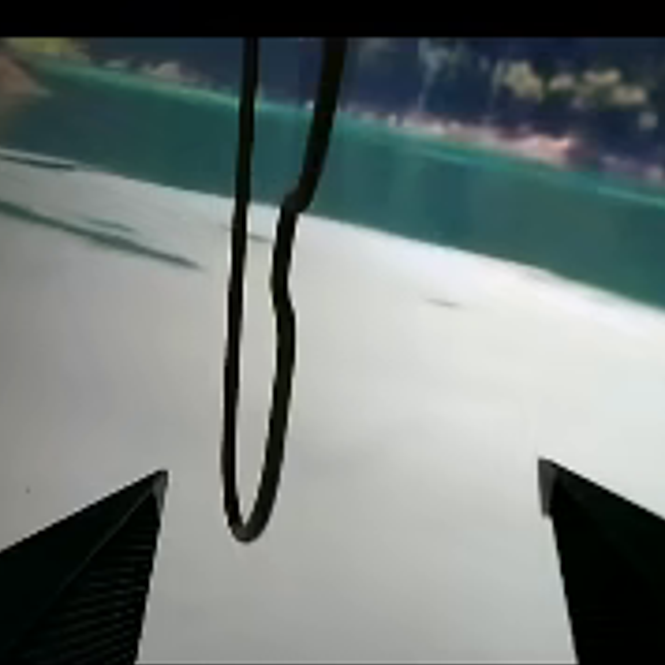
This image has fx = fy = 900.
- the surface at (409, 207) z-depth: 272 millimeters
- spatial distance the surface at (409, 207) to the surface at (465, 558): 108 millimeters
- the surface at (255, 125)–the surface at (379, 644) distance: 173 millimeters
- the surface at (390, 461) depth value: 280 millimeters
